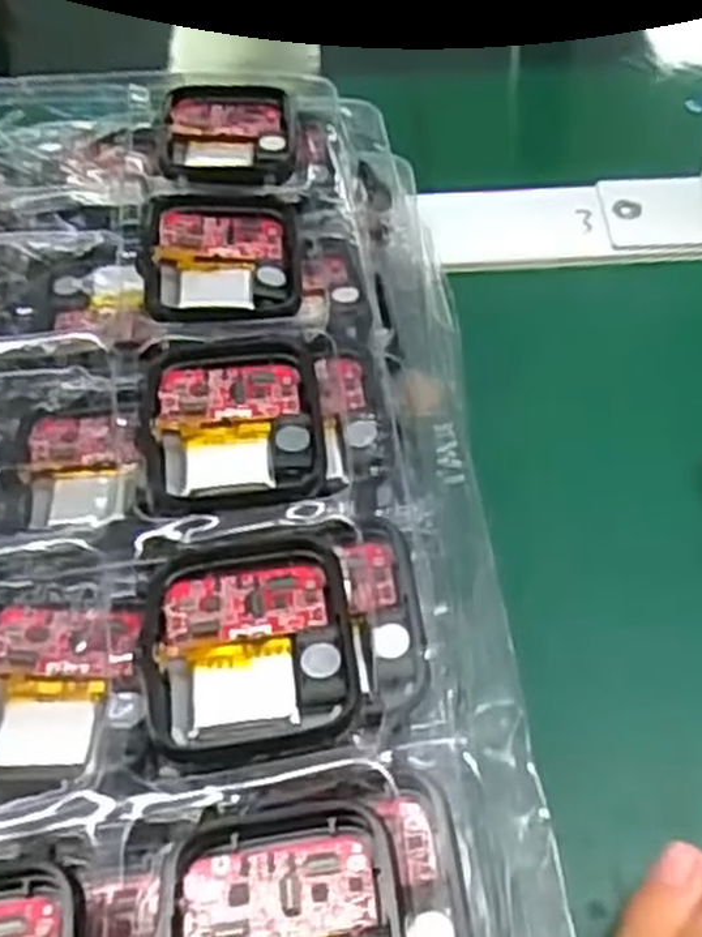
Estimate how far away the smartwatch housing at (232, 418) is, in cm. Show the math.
Edges: (141, 422), (321, 422)
Actual size ≈ 4.0 cm
Apparent size = 321 - 141 = 180 px
Focal length ≈ 1010 px
Depth = focal length × actual size / apparent size = 1010 × 4.0 / 180 = 22.4 cm
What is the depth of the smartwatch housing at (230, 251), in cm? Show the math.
Edges: (142, 264), (299, 263)
Actual size ≈ 4.0 cm
Apparent size = √((299 - 142)² + (264 - 263)²) = 157 px
Depth = focal length × actual size / apparent size = 1010 × 4.0 / 157 = 25.7 cm
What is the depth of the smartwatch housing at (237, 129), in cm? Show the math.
Edges: (165, 135), (293, 135)
Actual size ≈ 3.6 cm
Apparent size = 293 - 165 = 128 px
Depth = focal length × actual size / apparent size = 1010 × 3.6 / 128 = 28.4 cm
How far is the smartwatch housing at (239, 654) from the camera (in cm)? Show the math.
Edges: (254, 545), (254, 756)
Actual size ≈ 4.0 cm
Apparent size = 756 - 545 = 211 px
Depth = focal length × actual size / apparent size = 1010 × 4.0 / 211 = 19.1 cm
